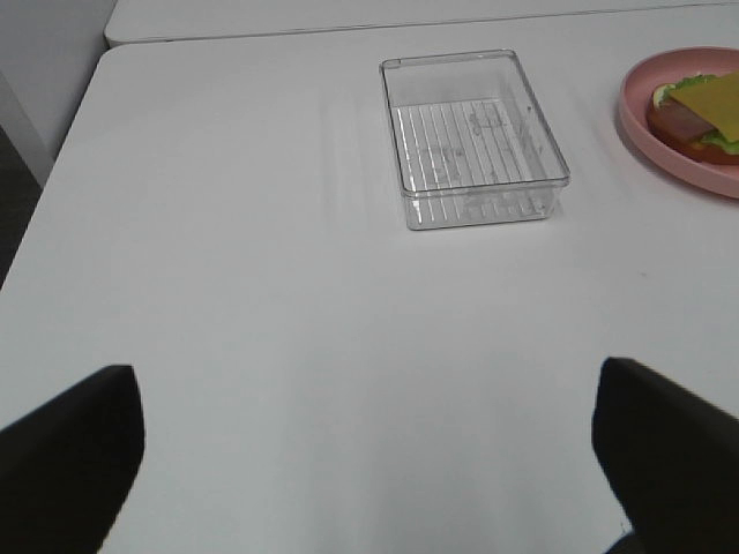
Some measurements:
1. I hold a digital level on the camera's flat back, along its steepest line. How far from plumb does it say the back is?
53 degrees
